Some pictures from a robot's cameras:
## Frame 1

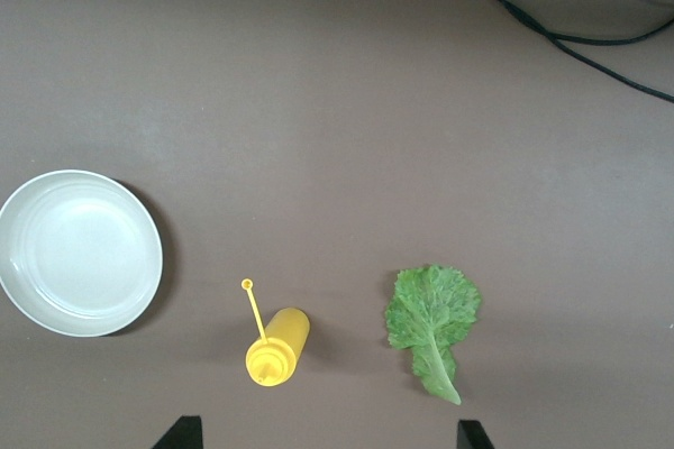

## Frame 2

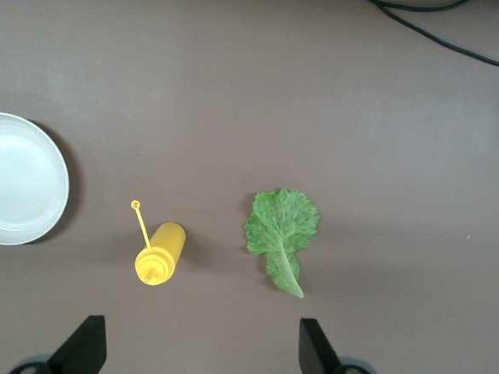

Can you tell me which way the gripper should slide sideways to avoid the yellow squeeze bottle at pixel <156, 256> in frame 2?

right

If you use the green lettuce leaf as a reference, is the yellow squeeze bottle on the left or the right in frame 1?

left

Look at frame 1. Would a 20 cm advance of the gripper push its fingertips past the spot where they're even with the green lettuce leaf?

No

